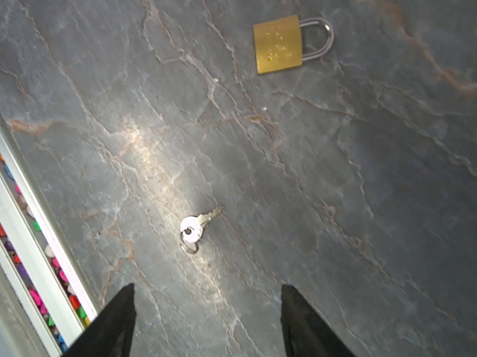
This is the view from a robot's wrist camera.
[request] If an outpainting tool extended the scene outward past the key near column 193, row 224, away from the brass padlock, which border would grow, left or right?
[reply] left
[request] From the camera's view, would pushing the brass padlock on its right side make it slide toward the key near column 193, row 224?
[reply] yes
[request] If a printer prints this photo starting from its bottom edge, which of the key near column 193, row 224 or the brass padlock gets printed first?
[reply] the key
